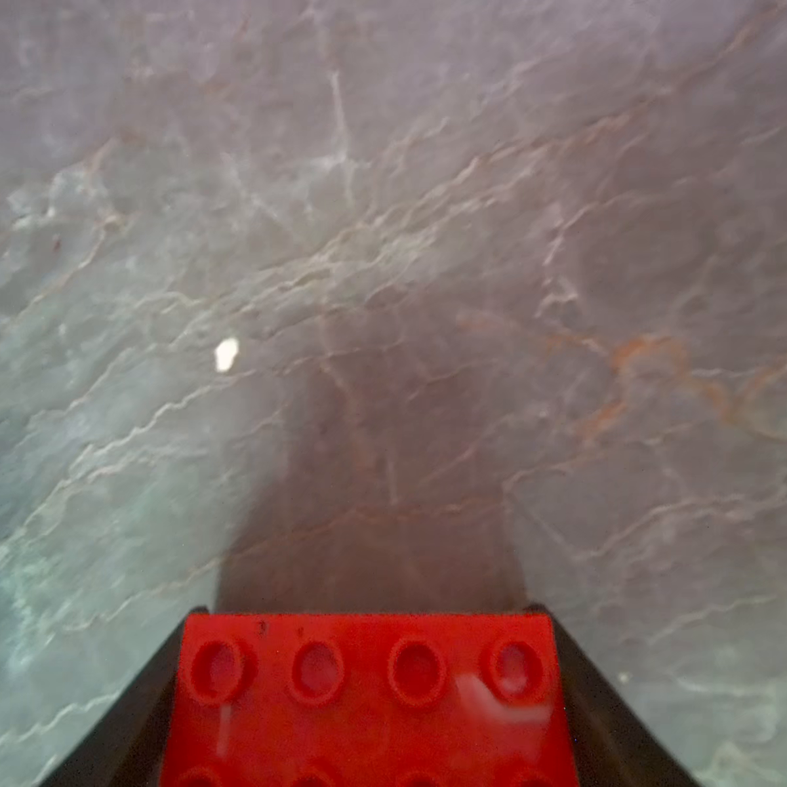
Work out how far left or right the red lego brick near (x=313, y=700) is from the claw. A rough figure will do.
Left by 1 centimeter.
